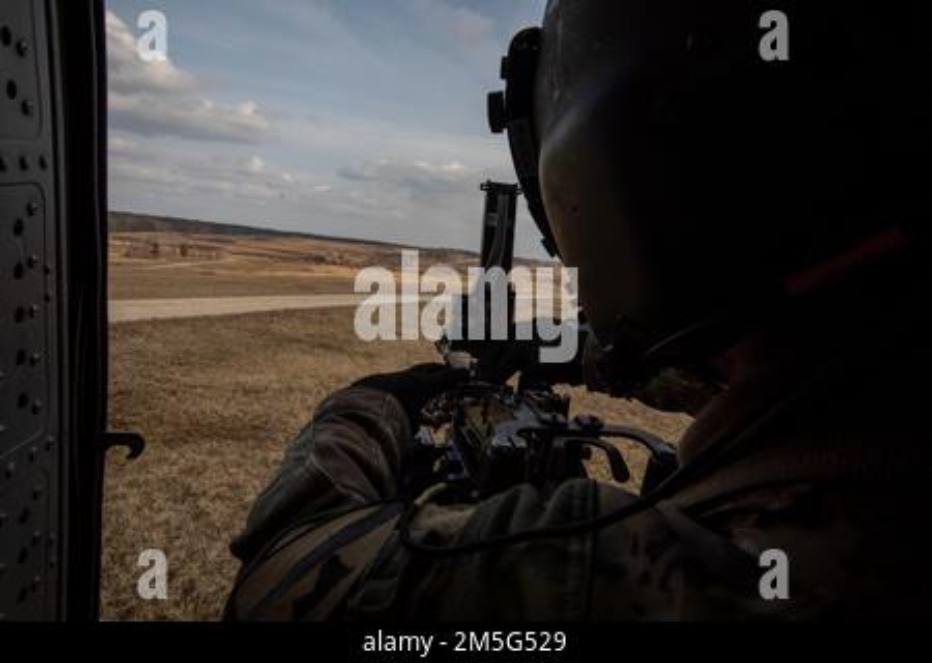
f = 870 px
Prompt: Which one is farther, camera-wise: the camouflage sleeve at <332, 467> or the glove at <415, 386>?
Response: The glove.

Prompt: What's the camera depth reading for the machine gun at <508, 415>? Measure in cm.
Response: ~107.2 centimetres.

